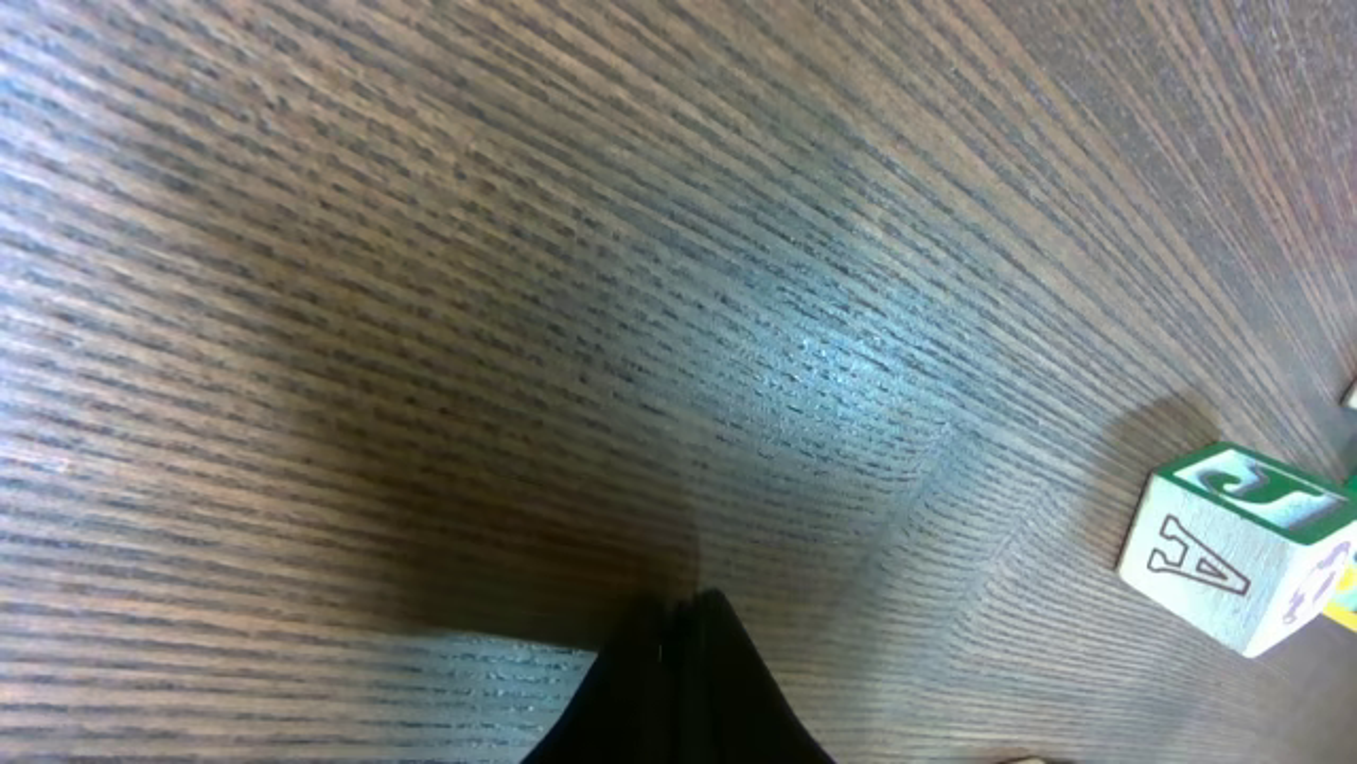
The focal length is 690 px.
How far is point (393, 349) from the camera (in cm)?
6.6
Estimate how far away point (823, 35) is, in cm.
7.3
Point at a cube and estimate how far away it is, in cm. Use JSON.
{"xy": [1241, 542], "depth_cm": 13.9}
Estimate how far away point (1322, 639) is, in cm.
30.9
